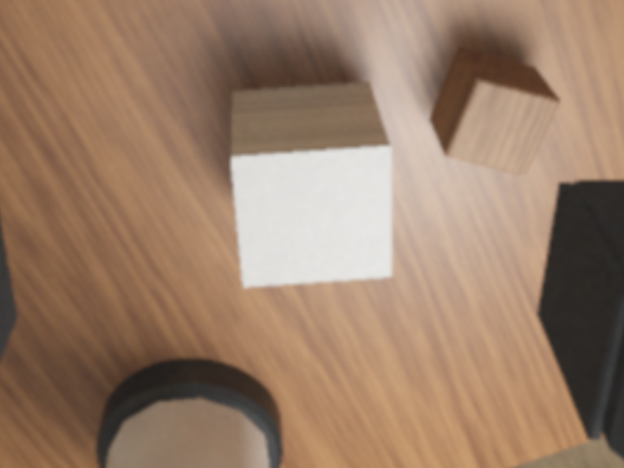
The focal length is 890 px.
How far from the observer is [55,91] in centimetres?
34.9

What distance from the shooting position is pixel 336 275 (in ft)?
1.113

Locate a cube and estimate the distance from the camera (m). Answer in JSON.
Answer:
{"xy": [492, 112], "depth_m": 0.330}

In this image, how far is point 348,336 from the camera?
16.90 inches

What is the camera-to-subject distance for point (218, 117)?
36.1 centimetres

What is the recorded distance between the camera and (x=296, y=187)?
0.317 metres

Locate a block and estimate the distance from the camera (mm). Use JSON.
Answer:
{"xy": [310, 183], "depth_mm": 316}

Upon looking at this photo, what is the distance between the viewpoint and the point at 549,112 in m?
0.332

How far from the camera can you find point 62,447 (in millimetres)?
456
